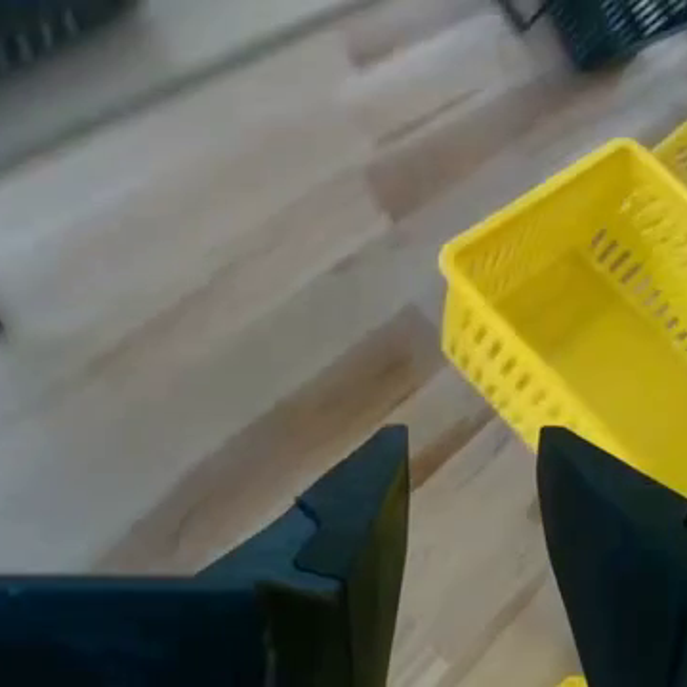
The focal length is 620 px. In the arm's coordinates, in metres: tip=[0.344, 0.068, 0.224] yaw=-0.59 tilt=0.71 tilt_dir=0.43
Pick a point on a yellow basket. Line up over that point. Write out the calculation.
Yellow basket: pixel (634, 334)
Where the gripper would land: (260, 485)
Error right in the picture: about 0.157 m
Error up in the picture: about 0.071 m
Picture right, in the arm's axes = (cos(yaw), sin(yaw)) = (cos(-0.59), sin(-0.59)) = (0.831, -0.556)
Picture up, in the arm's axes = (-sin(yaw), cos(yaw)) = (0.556, 0.831)
Move = error right * picture right + error up * picture up = 0.157 * (0.831, -0.556) + 0.071 * (0.556, 0.831) = (0.170, -0.028) m
Target = tip + move = (0.344, 0.068) + (0.170, -0.028) = (0.514, 0.040) m
Distance to move = sqrt(0.170^2 + (-0.028)^2) = 0.172 m
Already lined up (within 0.02 m)? 0.172 >= 0.02, so no
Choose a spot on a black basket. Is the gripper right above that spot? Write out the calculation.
Black basket: pixel (621, 31)
Where the gripper would land: (260, 485)
Error right in the picture: about 0.231 m
Error up in the picture: about 0.326 m
Picture right, in the arm's axes = (cos(yaw), sin(yaw)) = (cos(-0.59), sin(-0.59)) = (0.831, -0.556)
Picture up, in the arm's axes = (-sin(yaw), cos(yaw)) = (0.556, 0.831)
Move = error right * picture right + error up * picture up = 0.231 * (0.831, -0.556) + 0.326 * (0.556, 0.831) = (0.373, 0.142) m
Target = tip + move = (0.344, 0.068) + (0.373, 0.142) = (0.717, 0.210) m
Distance to move = sqrt(0.373^2 + 0.142^2) = 0.399 m
Lined up (within 0.02 m)? 0.399 >= 0.02, so no
